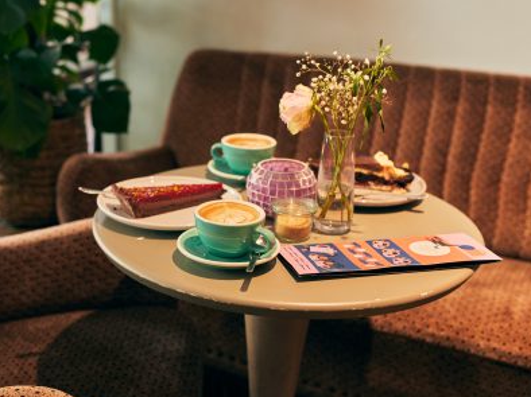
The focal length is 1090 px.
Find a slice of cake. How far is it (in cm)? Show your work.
Pixel: (165, 197)
Endpoints: (120, 202), (223, 191)
Span in the image = √((223 − 120)² + (202 − 191)²) = 104 px
True span ≈ 14.7 cm
Depth = focal length × true span / span in the image = 1090 × 14.7 / 104 = 154.1 cm
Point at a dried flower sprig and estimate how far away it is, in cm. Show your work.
Pixel: (337, 113)
Endpoints: (322, 218), (347, 54)
Span in the image = √((347 − 322)² + (218 − 54)²) = 166 px
True span ≈ 22.6 cm
Depth = focal length × true span / span in the image = 1090 × 22.6 / 166 = 148.4 cm
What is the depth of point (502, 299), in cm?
178.7
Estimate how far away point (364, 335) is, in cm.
174.6
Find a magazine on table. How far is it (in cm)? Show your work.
Pixel: (384, 255)
Endpoints: (285, 260), (495, 255)
Span in the image = √((495 − 285)² + (260 − 255)²) = 210 px
True span ≈ 27.6 cm
Depth = focal length × true span / span in the image = 1090 × 27.6 / 210 = 143.3 cm
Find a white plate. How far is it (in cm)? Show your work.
Pixel: (162, 218)
Endpoints: (99, 207), (241, 198)
Span in the image = √((241 − 99)² + (207 − 198)²) = 142 px
True span ≈ 20.2 cm
Depth = focal length × true span / span in the image = 1090 × 20.2 / 142 = 155.1 cm
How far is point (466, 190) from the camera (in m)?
2.02
